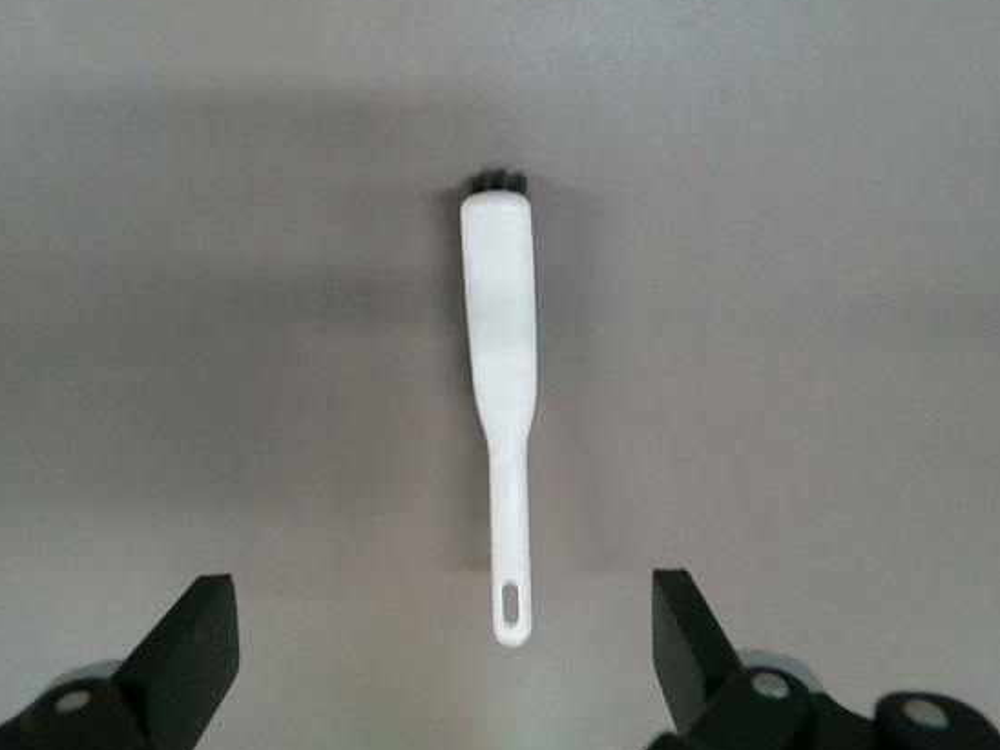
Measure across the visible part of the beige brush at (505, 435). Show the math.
Actual size ~ 29.3 cm
Endpoints: (493, 170), (515, 647)
Apparent size = sqrt((515 - 493)**2 + (647 - 170)**2) = 478 px
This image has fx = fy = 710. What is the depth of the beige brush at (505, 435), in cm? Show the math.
Depth = focal length * actual size / apparent size = 710 * 29.3 / 478 = 43.5 cm
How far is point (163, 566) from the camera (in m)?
0.512
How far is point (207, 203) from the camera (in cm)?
42.2
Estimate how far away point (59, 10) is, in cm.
38.5
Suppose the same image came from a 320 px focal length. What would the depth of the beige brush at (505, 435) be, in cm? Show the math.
Depth = focal length * actual size / apparent size = 320 * 29.3 / 478 = 19.6 cm
